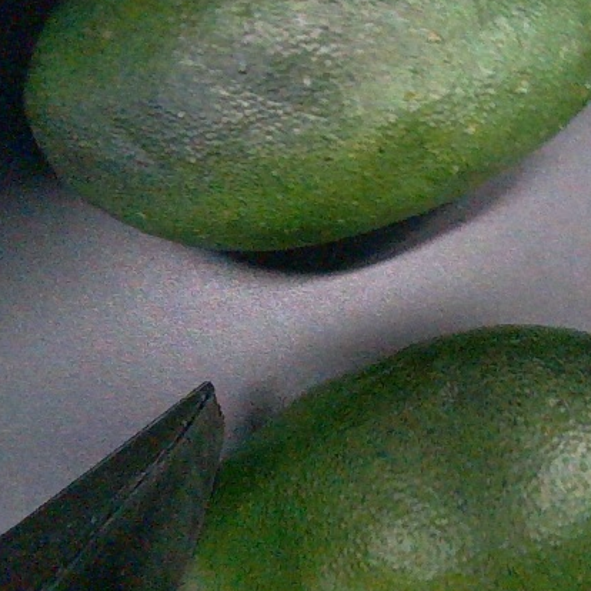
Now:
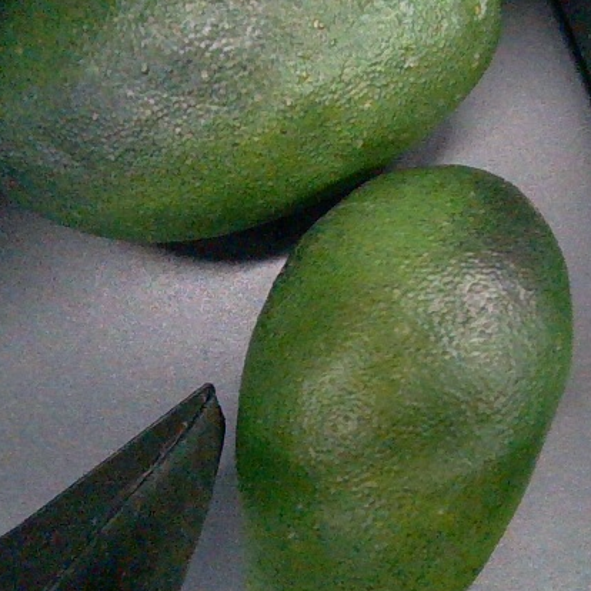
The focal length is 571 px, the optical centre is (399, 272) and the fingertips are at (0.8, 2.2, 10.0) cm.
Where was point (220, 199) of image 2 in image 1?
[300, 214]
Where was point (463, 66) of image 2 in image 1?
[573, 96]
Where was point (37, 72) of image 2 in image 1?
[125, 59]
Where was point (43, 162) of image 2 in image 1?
[116, 156]
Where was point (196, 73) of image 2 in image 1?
[297, 78]
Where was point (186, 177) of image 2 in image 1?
[269, 189]
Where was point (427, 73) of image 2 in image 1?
[538, 101]
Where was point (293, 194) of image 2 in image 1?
[375, 216]
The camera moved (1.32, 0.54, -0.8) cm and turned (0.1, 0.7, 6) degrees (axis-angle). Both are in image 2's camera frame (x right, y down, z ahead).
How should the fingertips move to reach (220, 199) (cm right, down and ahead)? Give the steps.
Same point in image 1: (300, 214)
Lens distortion: small
Without the rotation = (300, 214) rotated by (-0.1, -0.7, -6) degrees = (287, 226)
Shift in x = 287 - 220 = 67 px
Pixels from centre = 287 - 399 = -112 px
Depth = (focal length * move right - pixels from centre * move ahead) / shift = (571 * 1.32 - (-112) * (-0.8)) / 67 = (753.72 - 89.6) / 67 = 664.12 / 67 = 9.9 cm
Right of the camera = (x - centre x) * depth / focal length = (220 - 399) * 9.9 / 571 = -3.1 cm
Down from the camera = (y - centre y) * depth / focal length = (199 - 272) * 9.9 / 571 = -1.3 cm
From the fingertips = (right, down, depth) - fingertips = (-3.1, -1.3, 9.9) - (0.8, 2.2, 10.0) = (-3.9, -3.5, -0.1) cm
Would the fingertips close on that exact spot? no
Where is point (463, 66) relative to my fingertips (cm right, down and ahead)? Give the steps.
Same point in image 1: (573, 96)
Lens distortion: small
Without the rotation = (573, 96) rotated by (-0.1, -0.7, -6) degrees = (546, 81)
Shift in x = 546 - 463 = 83 px
Pixels from centre = 546 - 399 = 147 px
Depth = (focal length * move right - pixels from centre * move ahead) / shift = (571 * 1.32 - 147 * (-0.8)) / 83 = (753.72 - (-117.6)) / 83 = 871.32 / 83 = 10.5 cm
Right of the camera = (x - centre x) * depth / focal length = (463 - 399) * 10.5 / 571 = 1.2 cm
Down from the camera = (y - centre y) * depth / focal length = (66 - 272) * 10.5 / 571 = -3.8 cm
From the fingertips = (right, down, depth) - fingertips = (1.2, -3.8, 10.5) - (0.8, 2.2, 10.0) = (0.4, -6.0, 0.5) cm
Would the fingertips close on that exact spot? no
